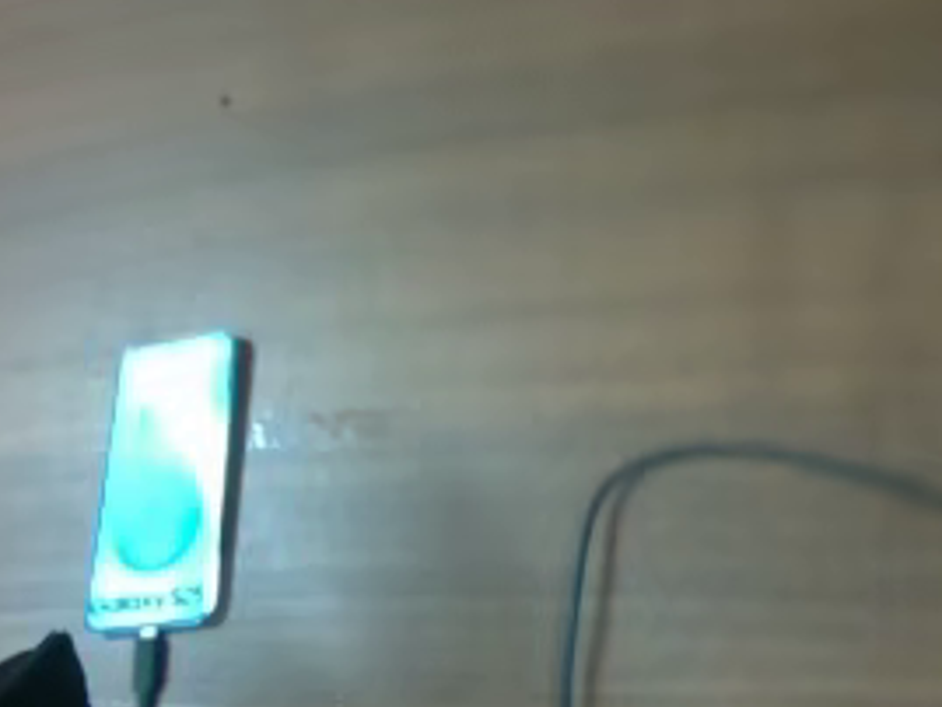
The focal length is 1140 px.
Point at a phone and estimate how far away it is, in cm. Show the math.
Pixel: (180, 379)
Edge pixels: (153, 628), (185, 339)
Span in pixels = √((185 - 153)² + (628 - 339)²) = 291 px
Actual span ≈ 14.5 cm
Distance from the camera = focal length × actual span / span in pixels = 1140 × 14.5 / 291 = 56.8 cm
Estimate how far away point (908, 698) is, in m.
0.428
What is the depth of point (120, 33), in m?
0.711
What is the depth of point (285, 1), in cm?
68.1
